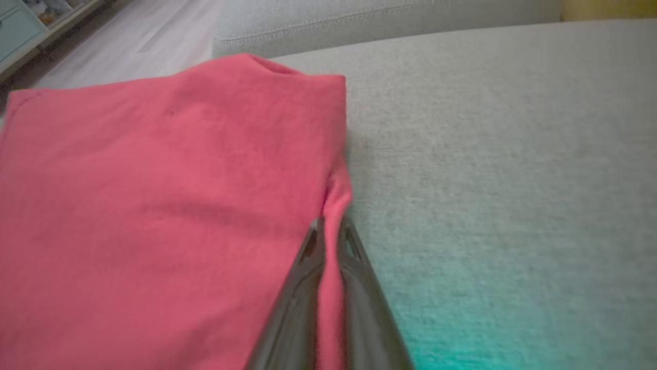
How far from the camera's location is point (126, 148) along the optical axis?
11.3 centimetres

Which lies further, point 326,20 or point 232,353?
point 326,20

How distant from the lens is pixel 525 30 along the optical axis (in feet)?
0.651

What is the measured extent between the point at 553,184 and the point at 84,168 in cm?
20.5

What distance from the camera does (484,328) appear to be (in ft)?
0.269

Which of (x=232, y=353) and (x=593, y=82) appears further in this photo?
(x=593, y=82)

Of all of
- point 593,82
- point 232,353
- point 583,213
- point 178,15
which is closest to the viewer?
point 232,353

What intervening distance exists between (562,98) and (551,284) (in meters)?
0.112

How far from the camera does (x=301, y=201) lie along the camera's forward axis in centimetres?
10.1

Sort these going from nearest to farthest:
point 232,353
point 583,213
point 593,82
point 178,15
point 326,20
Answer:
point 232,353 < point 583,213 < point 593,82 < point 326,20 < point 178,15

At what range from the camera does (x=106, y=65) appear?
4.476ft

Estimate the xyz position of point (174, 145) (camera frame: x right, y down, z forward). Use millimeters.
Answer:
(-68, -26, 110)

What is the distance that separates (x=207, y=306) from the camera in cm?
8.2

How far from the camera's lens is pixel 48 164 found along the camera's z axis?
0.113 meters

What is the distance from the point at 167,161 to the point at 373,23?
0.360 metres

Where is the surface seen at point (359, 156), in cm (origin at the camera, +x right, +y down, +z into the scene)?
(1.5, -2.5, 13.1)

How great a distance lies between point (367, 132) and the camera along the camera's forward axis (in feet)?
0.461

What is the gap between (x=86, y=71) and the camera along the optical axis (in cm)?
138.3

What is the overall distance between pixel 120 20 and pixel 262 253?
8.902 ft

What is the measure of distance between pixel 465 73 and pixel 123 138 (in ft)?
0.652

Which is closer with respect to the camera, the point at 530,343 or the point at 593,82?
the point at 530,343

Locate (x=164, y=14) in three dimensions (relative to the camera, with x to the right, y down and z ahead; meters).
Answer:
(-1.129, -1.309, 1.671)

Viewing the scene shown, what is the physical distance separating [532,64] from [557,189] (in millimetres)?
108
